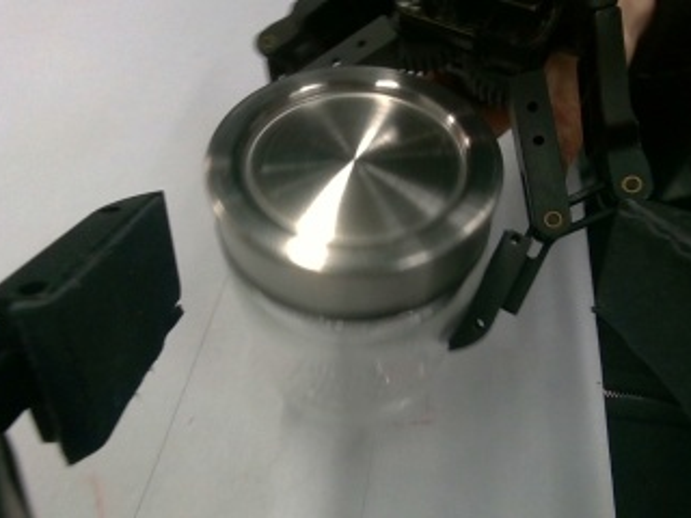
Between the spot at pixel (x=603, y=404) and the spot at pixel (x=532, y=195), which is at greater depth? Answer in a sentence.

Looking at the spot at pixel (x=603, y=404) and the spot at pixel (x=532, y=195), the one further back is the spot at pixel (x=603, y=404).

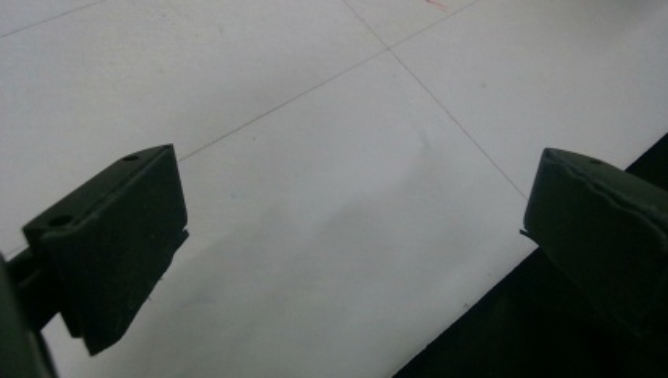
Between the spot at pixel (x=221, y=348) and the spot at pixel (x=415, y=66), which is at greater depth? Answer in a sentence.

Looking at the spot at pixel (x=221, y=348) and the spot at pixel (x=415, y=66), the one further back is the spot at pixel (x=415, y=66).

